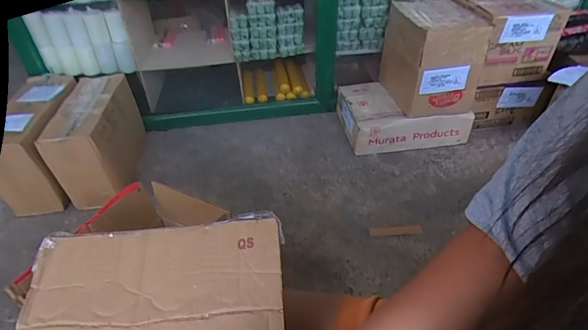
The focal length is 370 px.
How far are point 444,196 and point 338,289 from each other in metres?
0.60

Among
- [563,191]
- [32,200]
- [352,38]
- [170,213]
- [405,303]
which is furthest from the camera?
[352,38]

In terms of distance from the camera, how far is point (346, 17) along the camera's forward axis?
166.2 centimetres

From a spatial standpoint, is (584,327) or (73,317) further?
(73,317)

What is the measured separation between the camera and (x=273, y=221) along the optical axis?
0.46 m

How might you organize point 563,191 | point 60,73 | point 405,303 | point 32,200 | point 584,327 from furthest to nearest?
point 60,73
point 32,200
point 405,303
point 563,191
point 584,327

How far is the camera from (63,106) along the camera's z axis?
127.4cm

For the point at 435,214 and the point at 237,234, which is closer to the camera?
the point at 237,234

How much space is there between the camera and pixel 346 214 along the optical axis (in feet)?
4.23

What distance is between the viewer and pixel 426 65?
4.563 ft

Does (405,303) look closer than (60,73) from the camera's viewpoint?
Yes

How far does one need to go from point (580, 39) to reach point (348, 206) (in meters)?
1.33

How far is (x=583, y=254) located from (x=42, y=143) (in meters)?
1.31

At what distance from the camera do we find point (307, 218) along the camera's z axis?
4.151 feet

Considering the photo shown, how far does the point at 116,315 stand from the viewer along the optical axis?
16.29 inches

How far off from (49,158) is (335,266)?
947 millimetres

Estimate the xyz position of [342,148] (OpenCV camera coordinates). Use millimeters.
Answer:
(202, -68, 1539)

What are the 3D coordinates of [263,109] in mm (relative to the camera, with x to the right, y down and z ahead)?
(-139, -251, 1678)

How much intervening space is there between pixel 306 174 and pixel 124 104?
2.374 ft

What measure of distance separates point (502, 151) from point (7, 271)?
1.89 metres

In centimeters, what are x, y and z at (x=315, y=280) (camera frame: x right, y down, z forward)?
(6.3, 33.9, 108.8)

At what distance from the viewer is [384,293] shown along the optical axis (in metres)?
1.06

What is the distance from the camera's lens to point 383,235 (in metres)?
1.21
